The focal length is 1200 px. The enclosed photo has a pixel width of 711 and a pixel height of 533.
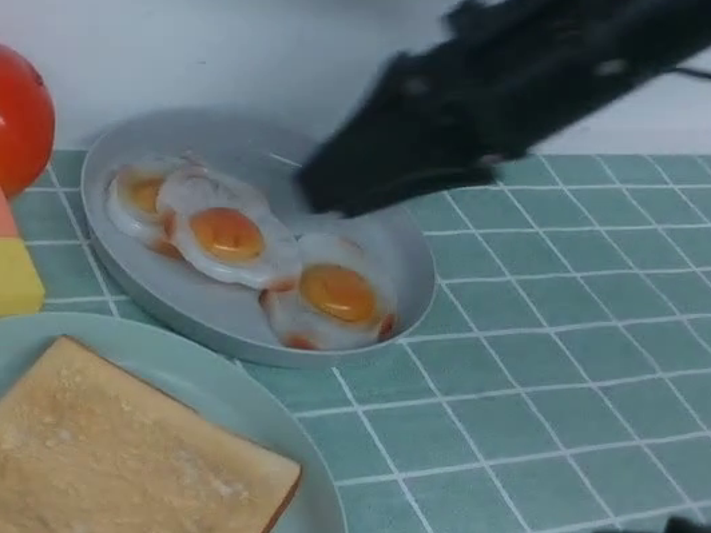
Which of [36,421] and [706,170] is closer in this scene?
[36,421]

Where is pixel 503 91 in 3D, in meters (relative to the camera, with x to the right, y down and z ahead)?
(0.056, -0.067, 0.479)

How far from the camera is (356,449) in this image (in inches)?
22.46

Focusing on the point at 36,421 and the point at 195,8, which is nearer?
the point at 36,421

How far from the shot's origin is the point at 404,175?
0.503 m

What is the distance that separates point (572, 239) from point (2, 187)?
415 millimetres

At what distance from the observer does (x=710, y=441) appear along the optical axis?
27.22 inches

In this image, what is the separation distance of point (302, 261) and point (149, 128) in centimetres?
11.0

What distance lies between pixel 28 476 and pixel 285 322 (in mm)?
192

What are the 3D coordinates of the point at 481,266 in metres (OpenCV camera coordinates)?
(0.075, 0.000, 0.748)

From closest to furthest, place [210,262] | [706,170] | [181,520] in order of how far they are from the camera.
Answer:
[181,520] < [210,262] < [706,170]

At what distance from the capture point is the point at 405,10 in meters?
0.676

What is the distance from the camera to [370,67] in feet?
2.272

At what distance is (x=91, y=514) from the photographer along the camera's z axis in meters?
0.417

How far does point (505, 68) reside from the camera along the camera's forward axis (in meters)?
0.480

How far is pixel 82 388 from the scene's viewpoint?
45.6 centimetres

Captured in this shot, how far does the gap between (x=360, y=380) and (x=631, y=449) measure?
0.153 m

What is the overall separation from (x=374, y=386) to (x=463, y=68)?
7.46 inches

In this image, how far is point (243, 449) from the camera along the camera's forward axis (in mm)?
470

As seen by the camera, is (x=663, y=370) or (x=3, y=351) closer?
(x=3, y=351)

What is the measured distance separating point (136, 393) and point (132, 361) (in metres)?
0.058

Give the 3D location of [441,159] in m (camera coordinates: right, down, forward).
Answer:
(0.034, -0.043, 0.500)

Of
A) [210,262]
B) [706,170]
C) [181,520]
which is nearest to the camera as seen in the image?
[181,520]
